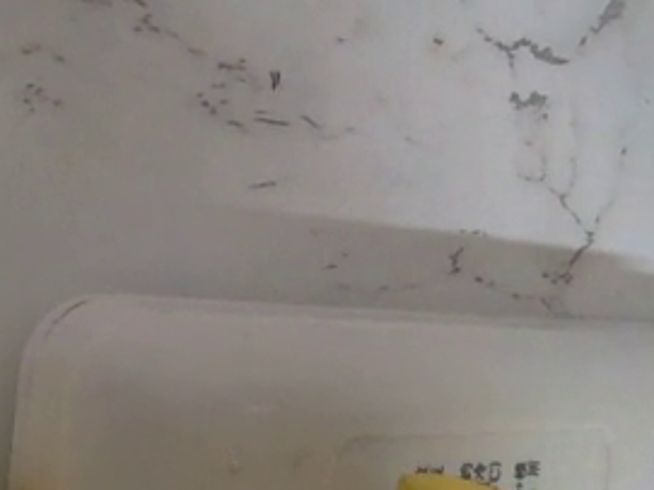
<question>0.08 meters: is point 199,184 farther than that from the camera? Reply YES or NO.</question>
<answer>YES.</answer>
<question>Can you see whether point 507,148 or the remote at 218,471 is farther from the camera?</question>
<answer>I'd go with point 507,148.</answer>
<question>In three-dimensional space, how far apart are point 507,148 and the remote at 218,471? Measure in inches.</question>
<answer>Just about 2.5 inches.</answer>
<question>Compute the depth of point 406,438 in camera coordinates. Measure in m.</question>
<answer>Roughly 0.099 meters.</answer>
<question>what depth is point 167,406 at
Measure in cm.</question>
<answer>Close to 8.4 centimeters.</answer>
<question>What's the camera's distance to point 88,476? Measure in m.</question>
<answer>It's 0.082 meters away.</answer>
